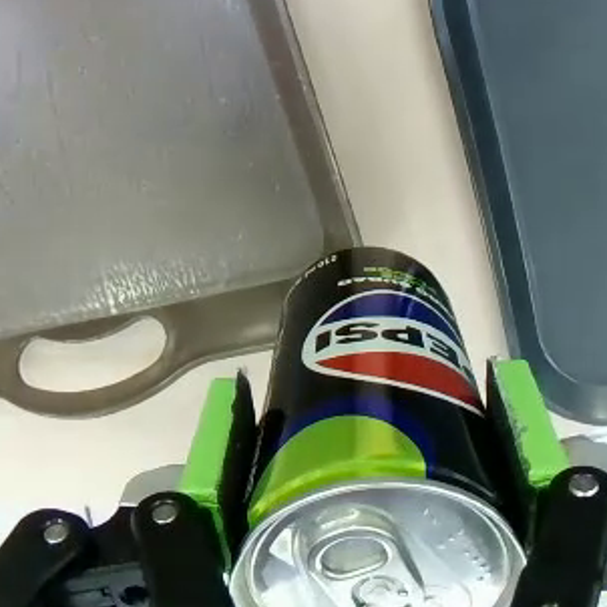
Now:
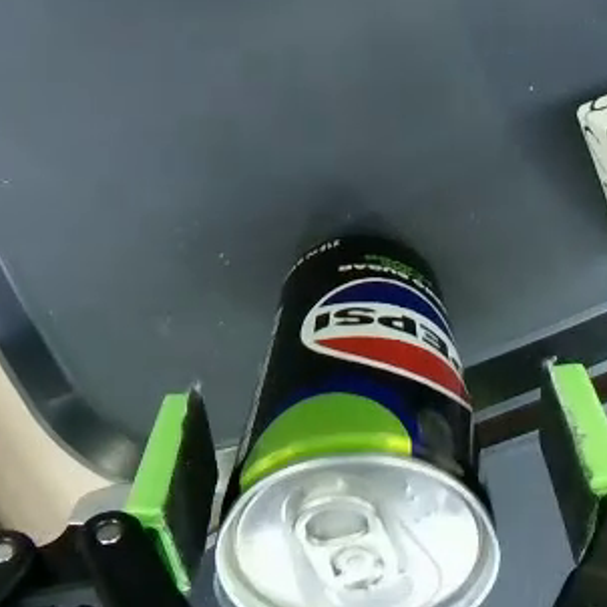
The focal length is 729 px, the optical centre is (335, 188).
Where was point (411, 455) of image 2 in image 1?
moved
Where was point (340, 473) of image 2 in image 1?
moved
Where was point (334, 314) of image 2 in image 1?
moved
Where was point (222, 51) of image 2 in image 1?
out of view
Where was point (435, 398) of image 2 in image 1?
on the gripper
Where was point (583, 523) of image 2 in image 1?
on the gripper
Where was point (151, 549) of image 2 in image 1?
on the gripper
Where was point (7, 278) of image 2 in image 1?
out of view
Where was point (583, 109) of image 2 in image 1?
out of view
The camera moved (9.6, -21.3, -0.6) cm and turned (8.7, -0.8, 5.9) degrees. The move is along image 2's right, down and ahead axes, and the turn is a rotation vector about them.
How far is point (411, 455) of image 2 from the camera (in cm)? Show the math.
In image 1: it moved, so can't triangulate
Depth ~ 11.6 cm
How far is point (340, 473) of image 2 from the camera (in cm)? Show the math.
In image 1: it moved, so can't triangulate
Depth ~ 11.6 cm
